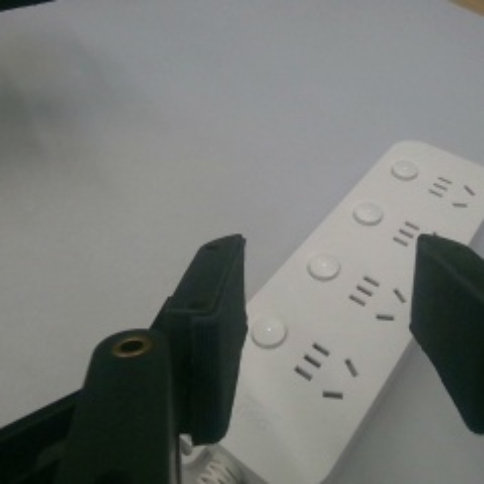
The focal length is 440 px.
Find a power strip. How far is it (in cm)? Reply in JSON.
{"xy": [327, 311], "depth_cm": 19.2}
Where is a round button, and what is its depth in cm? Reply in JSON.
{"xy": [269, 331], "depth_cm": 18.4}
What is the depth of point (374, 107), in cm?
35.0
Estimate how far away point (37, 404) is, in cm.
19.8
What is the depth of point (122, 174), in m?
0.299
